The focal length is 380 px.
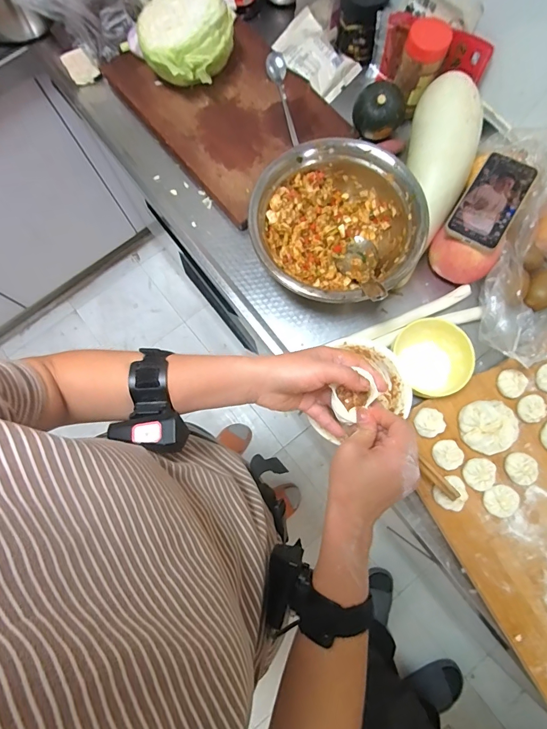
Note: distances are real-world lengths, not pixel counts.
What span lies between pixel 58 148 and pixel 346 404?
1126 millimetres

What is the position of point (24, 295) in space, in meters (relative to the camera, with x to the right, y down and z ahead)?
(-0.865, -0.241, 1.319)

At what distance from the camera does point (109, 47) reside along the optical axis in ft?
2.35

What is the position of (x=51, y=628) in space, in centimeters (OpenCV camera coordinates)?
(-10.8, 12.8, 18.4)

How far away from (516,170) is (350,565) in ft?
1.99

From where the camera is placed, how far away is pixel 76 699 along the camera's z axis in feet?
0.58

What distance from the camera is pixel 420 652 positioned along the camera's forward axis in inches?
51.02

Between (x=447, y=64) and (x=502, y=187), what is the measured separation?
263 mm

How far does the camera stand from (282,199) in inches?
23.09

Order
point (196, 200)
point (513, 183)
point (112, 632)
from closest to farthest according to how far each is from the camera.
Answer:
1. point (112, 632)
2. point (513, 183)
3. point (196, 200)

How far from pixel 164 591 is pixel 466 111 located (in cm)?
72.6

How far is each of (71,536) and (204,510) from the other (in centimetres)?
14.5

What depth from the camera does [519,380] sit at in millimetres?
552

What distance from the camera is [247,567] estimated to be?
14.03 inches

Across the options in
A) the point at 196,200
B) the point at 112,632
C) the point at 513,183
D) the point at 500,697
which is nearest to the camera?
the point at 112,632

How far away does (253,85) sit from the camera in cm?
69.5

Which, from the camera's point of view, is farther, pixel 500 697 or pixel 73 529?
pixel 500 697

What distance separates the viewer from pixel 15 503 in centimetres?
21.1

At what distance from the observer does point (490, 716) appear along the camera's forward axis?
121.9 cm

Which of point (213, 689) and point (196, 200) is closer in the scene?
point (213, 689)

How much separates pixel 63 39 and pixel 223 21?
379 millimetres

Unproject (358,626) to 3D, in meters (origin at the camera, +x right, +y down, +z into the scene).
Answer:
(0.072, 0.222, 0.323)

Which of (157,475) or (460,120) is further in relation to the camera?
(460,120)
